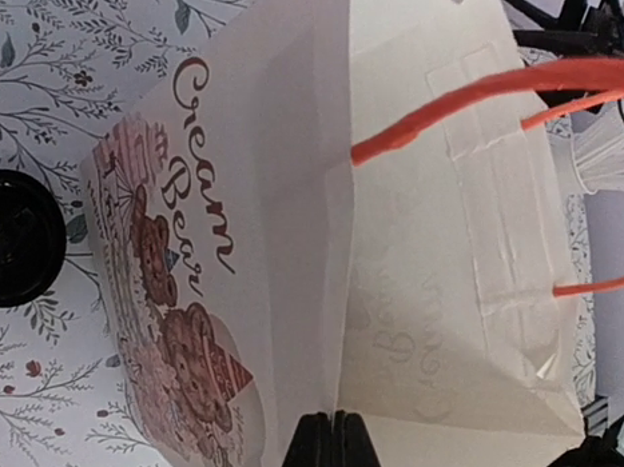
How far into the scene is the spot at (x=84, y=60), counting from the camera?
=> That's 12.7 in.
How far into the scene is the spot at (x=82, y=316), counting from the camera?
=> That's 11.8 in.
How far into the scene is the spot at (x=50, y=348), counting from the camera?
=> That's 11.2 in.
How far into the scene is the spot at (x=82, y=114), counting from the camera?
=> That's 12.5 in.
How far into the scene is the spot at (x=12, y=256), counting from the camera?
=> That's 10.4 in.
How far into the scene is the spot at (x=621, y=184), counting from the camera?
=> That's 18.5 in.
